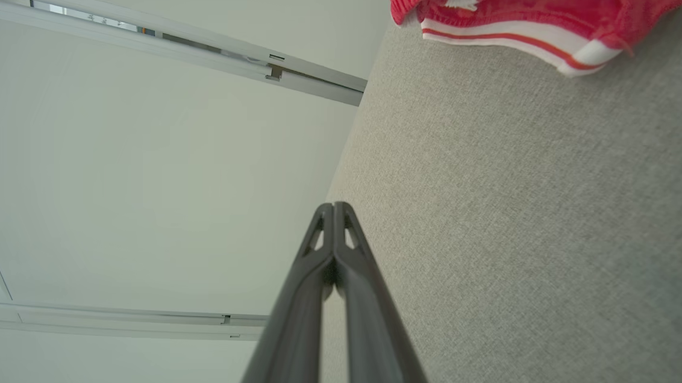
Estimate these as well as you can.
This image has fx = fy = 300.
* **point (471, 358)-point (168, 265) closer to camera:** point (471, 358)
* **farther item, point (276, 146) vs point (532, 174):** point (276, 146)
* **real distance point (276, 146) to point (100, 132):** 444 millimetres
